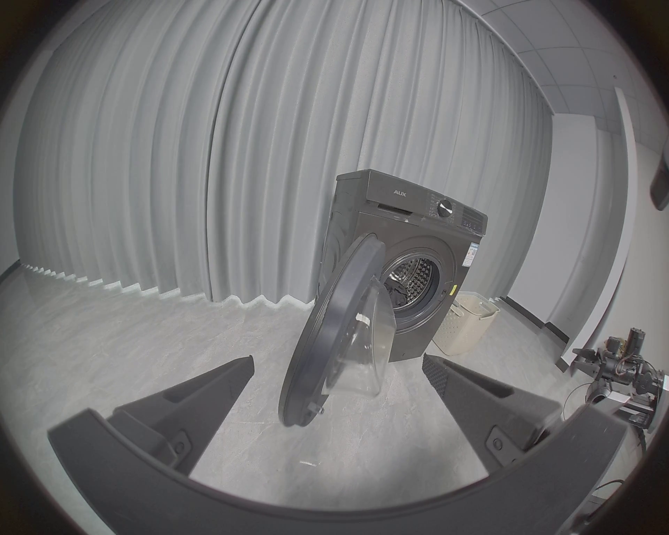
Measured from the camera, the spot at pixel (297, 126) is 763 millimeters away.
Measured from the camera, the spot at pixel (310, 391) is 210 millimeters away.
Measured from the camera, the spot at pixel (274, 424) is 517 millimeters away.
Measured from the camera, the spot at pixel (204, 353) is 702 millimeters away.
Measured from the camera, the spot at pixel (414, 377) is 820 millimeters away.
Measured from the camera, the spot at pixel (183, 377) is 556 millimeters away.
